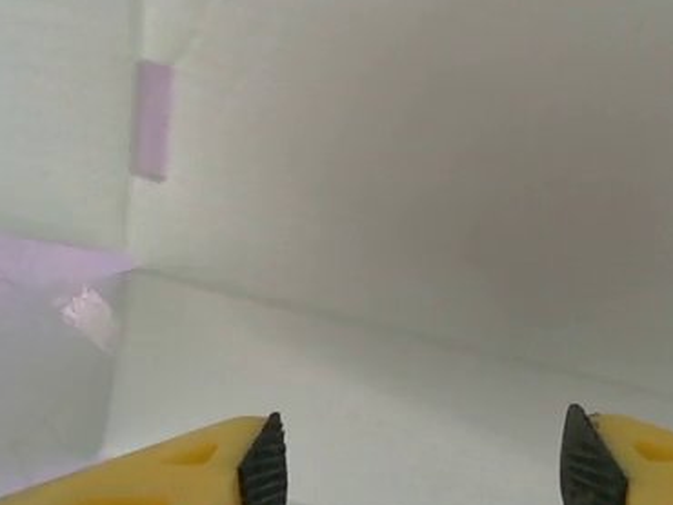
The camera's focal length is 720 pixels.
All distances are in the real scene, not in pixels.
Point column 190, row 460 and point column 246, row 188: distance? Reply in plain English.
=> About 86 millimeters apart.
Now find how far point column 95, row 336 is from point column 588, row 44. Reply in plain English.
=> I'd say 130 millimeters.
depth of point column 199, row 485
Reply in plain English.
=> Approximately 75 millimeters.
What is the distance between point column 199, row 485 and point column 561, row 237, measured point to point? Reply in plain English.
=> About 94 millimeters, straight-line.
